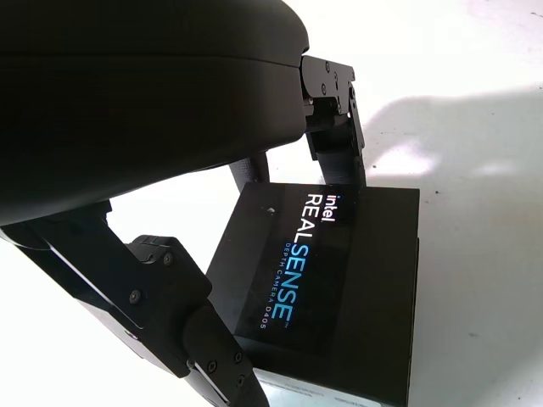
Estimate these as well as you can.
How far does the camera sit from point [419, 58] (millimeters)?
Around 273 mm.
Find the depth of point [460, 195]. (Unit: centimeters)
Around 21.9 cm.
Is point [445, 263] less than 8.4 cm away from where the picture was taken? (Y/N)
N
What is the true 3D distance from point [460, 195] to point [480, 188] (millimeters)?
Straight line: 13 mm.
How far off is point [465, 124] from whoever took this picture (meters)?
Its depth is about 0.238 m.
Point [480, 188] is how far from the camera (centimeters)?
It's roughly 21.7 cm from the lens.
